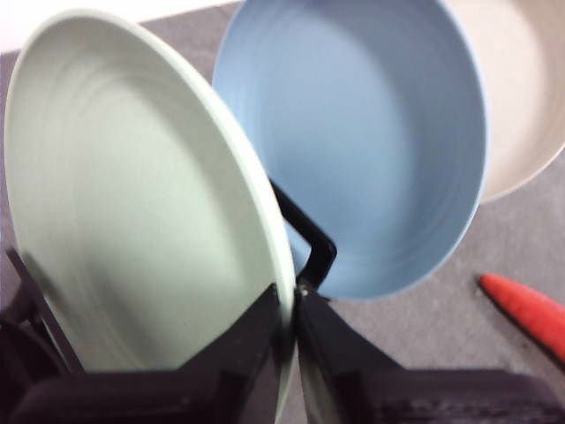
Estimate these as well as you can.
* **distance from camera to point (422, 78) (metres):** 0.21
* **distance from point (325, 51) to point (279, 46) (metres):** 0.04
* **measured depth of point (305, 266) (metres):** 0.28
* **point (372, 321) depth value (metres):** 0.31
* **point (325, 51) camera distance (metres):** 0.26
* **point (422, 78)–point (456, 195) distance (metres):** 0.06
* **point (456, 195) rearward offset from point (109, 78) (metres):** 0.06
